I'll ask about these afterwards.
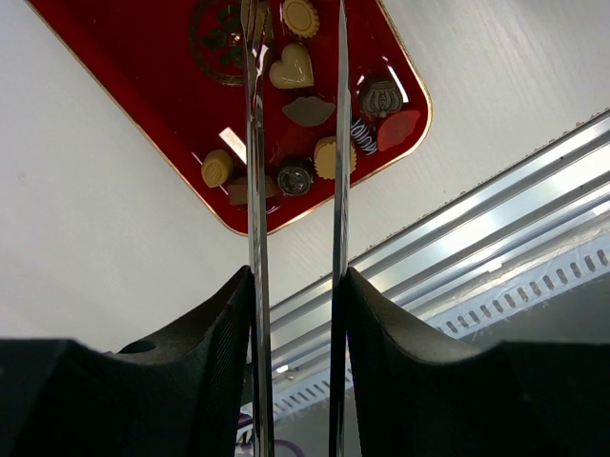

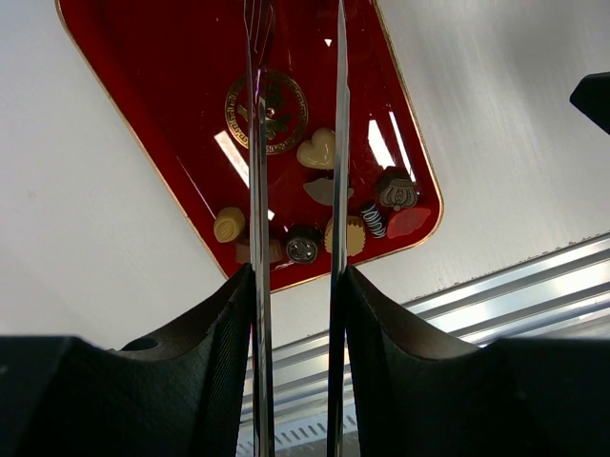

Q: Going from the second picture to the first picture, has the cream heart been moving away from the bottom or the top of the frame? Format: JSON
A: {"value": "the bottom"}
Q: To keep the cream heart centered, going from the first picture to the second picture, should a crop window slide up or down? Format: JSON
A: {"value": "down"}
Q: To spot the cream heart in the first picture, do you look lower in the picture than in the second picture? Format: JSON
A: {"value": "no"}
